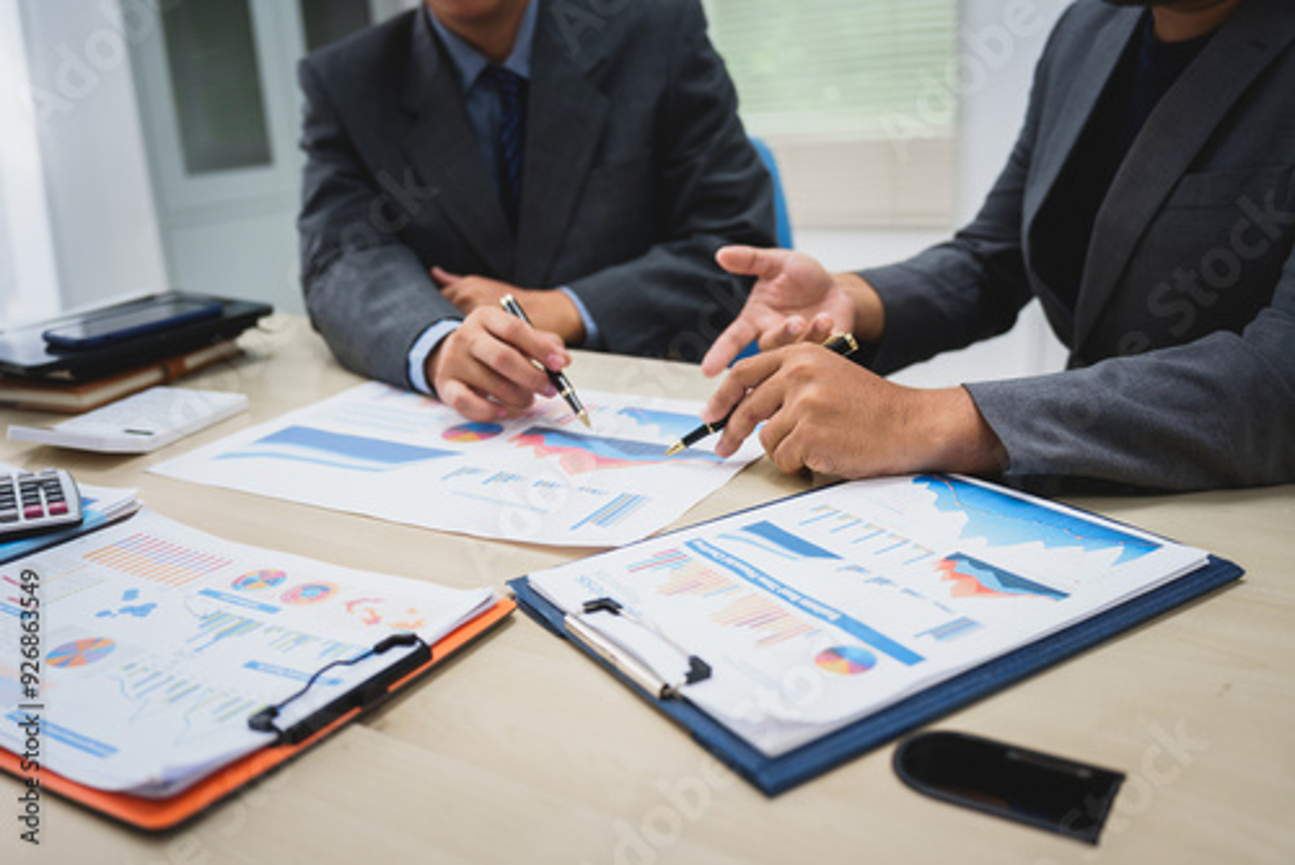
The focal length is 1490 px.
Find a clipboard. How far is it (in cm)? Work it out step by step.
Pixel: (897, 713)
Endpoints: (529, 615), (1239, 573)
Apparent size = √((1239 - 529)² + (615 - 573)²) = 711 px
Physical size ≈ 32.5 cm
Distance from the camera = focal length · physical size / apparent size = 1490 · 32.5 / 711 = 68.1 cm
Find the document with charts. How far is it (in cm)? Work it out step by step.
Pixel: (855, 594)
Endpoints: (540, 594), (1203, 552)
Apparent size = √((1203 - 540)² + (594 - 552)²) = 664 px
Physical size ≈ 34.4 cm
Distance from the camera = focal length · physical size / apparent size = 1490 · 34.4 / 664 = 77.2 cm
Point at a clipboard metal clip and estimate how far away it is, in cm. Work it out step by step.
Pixel: (348, 697)
Endpoints: (257, 731), (428, 646)
Apparent size = √((428 - 257)² + (731 - 646)²) = 191 px
Physical size ≈ 9.1 cm
Distance from the camera = focal length · physical size / apparent size = 1490 · 9.1 / 191 = 71.0 cm
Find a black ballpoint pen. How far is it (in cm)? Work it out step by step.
Pixel: (721, 423)
Endpoints: (666, 454), (853, 337)
Apparent size = √((853 - 666)² + (454 - 337)²) = 221 px
Physical size ≈ 15.2 cm
Distance from the camera = focal length · physical size / apparent size = 1490 · 15.2 / 221 = 102.5 cm
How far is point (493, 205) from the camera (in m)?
1.459
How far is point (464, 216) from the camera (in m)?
1.464
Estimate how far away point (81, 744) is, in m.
0.682
